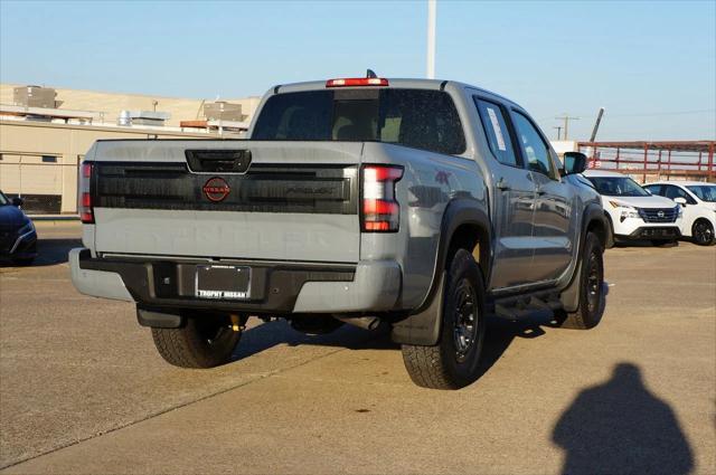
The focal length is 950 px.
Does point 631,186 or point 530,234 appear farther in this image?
point 631,186

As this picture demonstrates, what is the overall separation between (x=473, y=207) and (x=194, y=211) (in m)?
1.92

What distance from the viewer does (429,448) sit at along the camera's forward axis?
5.13m

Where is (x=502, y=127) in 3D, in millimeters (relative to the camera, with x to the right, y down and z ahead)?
(1183, -895, 7738)

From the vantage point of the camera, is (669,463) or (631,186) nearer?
(669,463)

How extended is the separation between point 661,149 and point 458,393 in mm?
36727

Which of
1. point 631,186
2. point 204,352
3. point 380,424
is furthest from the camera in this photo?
point 631,186

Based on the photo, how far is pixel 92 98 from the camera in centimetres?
7112

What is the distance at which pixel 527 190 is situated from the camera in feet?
25.4

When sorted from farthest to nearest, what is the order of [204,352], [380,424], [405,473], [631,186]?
[631,186] > [204,352] > [380,424] > [405,473]

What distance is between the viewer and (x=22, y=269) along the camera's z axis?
15.0 metres

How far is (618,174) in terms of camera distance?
2398 centimetres

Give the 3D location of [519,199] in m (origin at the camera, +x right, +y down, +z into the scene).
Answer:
(1.29, -0.30, 7.57)

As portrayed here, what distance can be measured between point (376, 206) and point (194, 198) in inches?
45.9

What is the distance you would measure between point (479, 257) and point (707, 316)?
15.7 ft

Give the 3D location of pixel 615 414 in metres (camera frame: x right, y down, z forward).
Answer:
(1.63, 1.11, 5.97)

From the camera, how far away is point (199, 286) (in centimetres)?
568

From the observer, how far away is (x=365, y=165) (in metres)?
5.25

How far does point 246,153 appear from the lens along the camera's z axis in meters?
5.54

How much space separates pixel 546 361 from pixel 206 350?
2752mm

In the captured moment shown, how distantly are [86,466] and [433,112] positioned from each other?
3745mm

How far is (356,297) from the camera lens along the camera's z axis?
209 inches

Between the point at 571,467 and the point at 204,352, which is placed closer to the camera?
the point at 571,467
